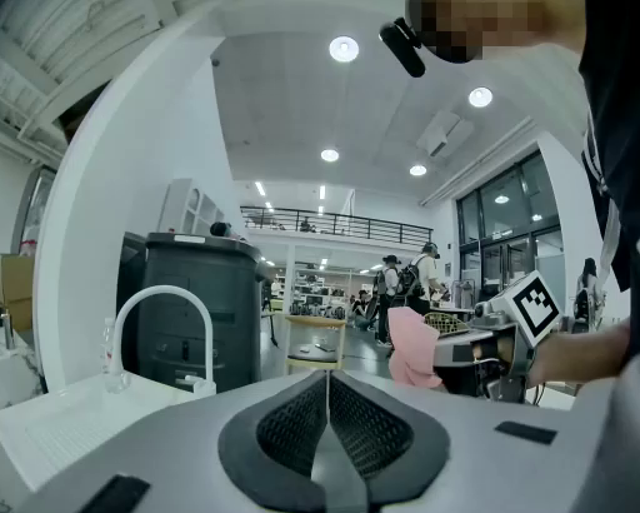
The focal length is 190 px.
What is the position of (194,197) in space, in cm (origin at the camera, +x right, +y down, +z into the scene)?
(-145.7, -71.8, 195.6)

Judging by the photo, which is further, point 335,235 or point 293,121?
point 335,235

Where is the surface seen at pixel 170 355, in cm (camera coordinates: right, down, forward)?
(-64.9, 40.8, 62.0)

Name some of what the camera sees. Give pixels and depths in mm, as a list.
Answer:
- faucet (161,292): 317 mm

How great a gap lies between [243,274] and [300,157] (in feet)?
18.442

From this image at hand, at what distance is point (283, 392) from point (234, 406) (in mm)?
23

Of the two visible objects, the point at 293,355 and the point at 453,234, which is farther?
the point at 453,234

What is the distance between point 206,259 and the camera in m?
0.742

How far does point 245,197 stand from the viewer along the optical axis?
246.99 inches

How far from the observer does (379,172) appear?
18.933 ft

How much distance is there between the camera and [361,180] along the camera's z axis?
618.9 centimetres

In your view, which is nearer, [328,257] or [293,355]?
[293,355]

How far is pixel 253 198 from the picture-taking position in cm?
632.1

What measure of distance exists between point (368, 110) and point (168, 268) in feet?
16.636

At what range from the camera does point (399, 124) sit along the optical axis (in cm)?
408.0

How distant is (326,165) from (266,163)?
188.1cm

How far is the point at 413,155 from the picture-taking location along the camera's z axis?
4931 millimetres

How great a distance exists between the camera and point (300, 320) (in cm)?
108.6
